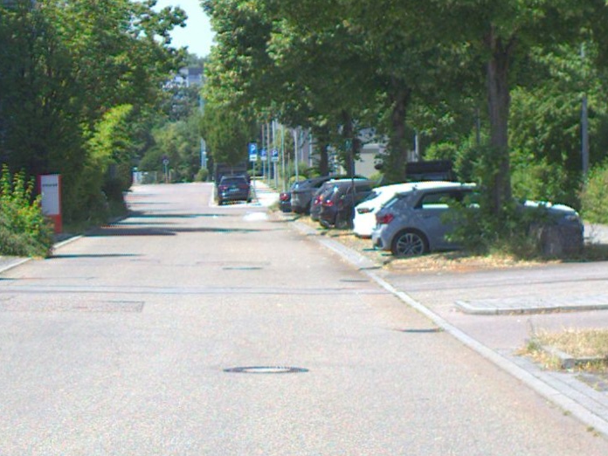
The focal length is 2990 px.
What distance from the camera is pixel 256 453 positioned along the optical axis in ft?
61.2

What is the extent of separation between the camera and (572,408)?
2254cm

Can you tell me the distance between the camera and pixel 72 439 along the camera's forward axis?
64.7 feet

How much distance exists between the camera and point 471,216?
54.6 metres

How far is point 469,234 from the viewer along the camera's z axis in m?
57.1
